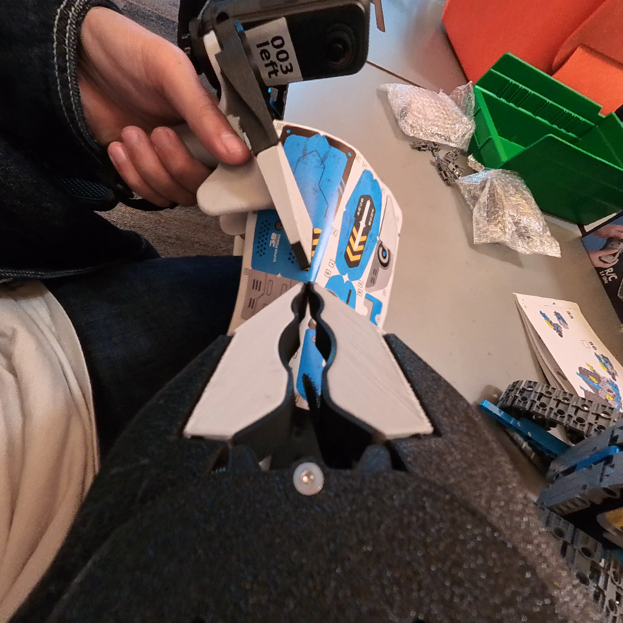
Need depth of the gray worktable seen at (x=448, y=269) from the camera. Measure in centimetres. 33.5 centimetres
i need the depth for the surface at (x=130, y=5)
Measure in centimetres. 137.0 centimetres
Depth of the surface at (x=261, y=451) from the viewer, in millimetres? 71 millimetres
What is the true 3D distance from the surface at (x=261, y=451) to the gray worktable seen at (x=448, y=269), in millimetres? 338 millimetres
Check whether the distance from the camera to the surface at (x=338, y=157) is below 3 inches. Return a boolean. False
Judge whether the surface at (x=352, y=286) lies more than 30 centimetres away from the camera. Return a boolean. False
